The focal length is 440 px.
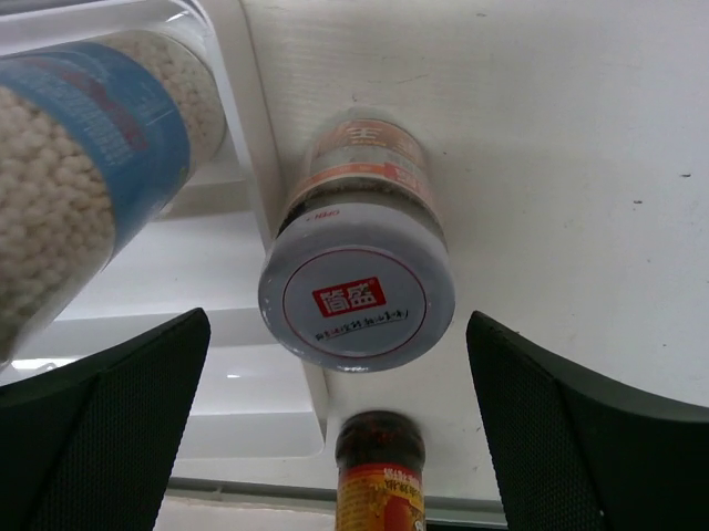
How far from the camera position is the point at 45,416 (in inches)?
2.89

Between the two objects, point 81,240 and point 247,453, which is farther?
point 247,453

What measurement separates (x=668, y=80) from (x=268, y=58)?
16.6cm

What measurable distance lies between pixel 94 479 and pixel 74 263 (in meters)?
0.045

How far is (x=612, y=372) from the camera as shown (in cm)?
28.2

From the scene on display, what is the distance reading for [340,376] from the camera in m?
0.296

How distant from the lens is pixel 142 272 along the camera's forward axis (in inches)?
9.58

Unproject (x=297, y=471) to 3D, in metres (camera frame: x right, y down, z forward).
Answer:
(-0.050, 0.173, 0.373)

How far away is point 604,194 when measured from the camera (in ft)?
0.685

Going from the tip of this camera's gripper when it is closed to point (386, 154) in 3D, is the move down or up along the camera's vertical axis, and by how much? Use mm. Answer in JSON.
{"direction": "up", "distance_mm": 59}

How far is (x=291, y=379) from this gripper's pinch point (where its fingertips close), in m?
0.161

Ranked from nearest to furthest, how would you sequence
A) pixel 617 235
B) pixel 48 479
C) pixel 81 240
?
pixel 48 479 → pixel 81 240 → pixel 617 235

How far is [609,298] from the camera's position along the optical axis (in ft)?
0.806

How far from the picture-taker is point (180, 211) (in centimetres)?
21.9

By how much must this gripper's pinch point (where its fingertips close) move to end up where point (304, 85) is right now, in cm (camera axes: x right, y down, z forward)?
(-1.5, -9.7, 3.6)

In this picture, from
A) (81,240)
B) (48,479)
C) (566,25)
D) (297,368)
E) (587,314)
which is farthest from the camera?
(297,368)

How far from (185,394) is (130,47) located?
117 millimetres

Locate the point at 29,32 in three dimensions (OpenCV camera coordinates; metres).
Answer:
(-0.128, -0.094, 0.169)

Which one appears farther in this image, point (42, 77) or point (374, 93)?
point (374, 93)

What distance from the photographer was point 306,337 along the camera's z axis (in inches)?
5.62

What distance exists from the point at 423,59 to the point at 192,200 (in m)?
0.126

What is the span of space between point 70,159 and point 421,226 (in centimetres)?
8.9

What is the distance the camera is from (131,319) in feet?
0.871

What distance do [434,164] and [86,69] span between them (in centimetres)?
14.1

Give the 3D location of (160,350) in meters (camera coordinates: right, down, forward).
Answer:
(-0.052, 0.021, 0.115)

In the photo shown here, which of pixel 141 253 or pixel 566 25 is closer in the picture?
pixel 566 25

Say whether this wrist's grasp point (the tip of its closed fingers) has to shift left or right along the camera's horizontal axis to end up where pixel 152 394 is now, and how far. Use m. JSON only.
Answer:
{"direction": "left", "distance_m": 0.046}
